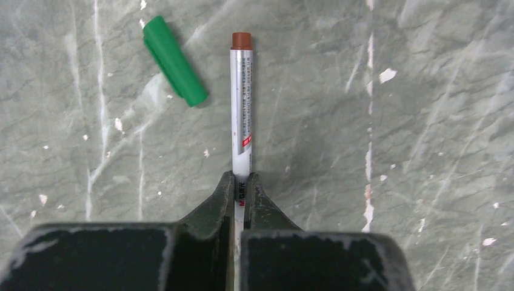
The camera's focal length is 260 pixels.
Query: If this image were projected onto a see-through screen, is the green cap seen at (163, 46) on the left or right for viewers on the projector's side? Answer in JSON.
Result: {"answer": "left"}
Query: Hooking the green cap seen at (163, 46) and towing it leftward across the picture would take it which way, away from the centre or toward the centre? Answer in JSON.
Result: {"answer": "away from the centre"}
